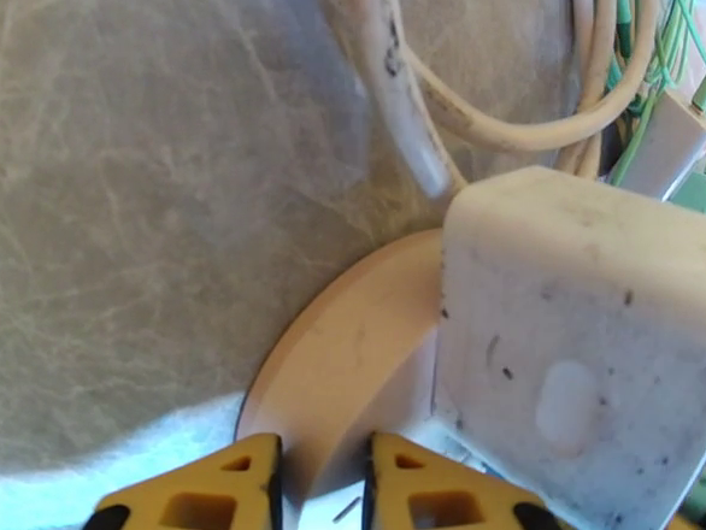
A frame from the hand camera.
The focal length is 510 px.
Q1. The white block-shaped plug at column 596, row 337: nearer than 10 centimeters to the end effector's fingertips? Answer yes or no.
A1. yes

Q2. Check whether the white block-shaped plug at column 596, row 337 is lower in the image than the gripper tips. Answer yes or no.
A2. no

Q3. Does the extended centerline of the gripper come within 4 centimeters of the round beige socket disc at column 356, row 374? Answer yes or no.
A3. yes

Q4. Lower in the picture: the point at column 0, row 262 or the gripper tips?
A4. the gripper tips

